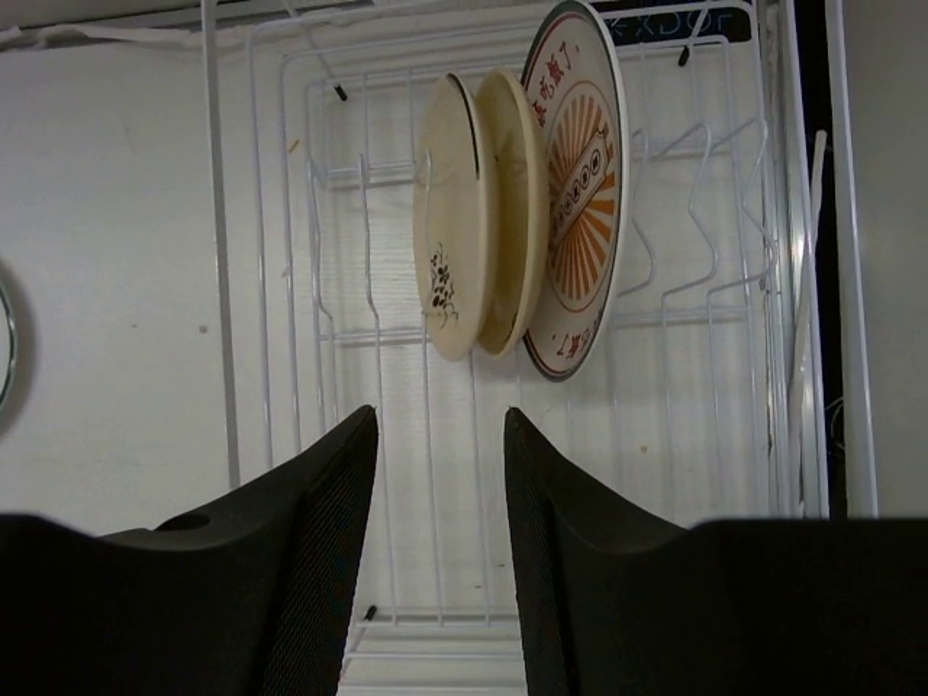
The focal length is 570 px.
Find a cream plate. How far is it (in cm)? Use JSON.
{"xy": [508, 116], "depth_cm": 26.5}
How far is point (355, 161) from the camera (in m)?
0.400
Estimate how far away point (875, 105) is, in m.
0.334
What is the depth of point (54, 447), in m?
0.428
